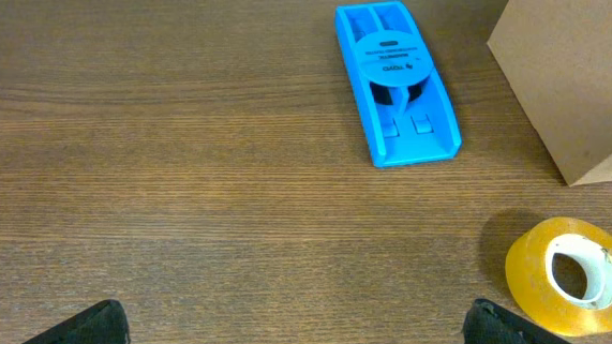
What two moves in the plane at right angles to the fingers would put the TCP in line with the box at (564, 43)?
right: 15.1 cm, up: 6.3 cm
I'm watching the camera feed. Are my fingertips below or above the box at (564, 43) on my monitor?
below
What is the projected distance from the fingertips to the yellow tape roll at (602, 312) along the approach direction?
4.9 cm
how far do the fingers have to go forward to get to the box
14.4 cm
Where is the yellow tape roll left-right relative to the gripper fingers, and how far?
right: 14.1 cm
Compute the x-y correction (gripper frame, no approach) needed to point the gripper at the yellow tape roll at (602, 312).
right: 14.1 cm, down: 4.7 cm
